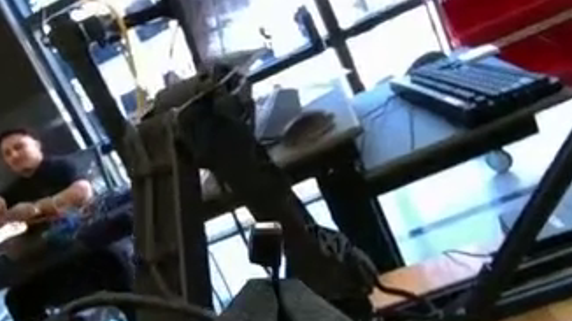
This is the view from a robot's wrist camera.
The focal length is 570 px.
### Report the depth value at pixel (493, 283). (in metres) No need to be exact.
0.6

### How distant is pixel (16, 104) from pixel (493, 283) in metres? No need to be exact.
3.0

### camera to pixel (416, 21) distance pls
(in metres) No need to be exact.
3.0

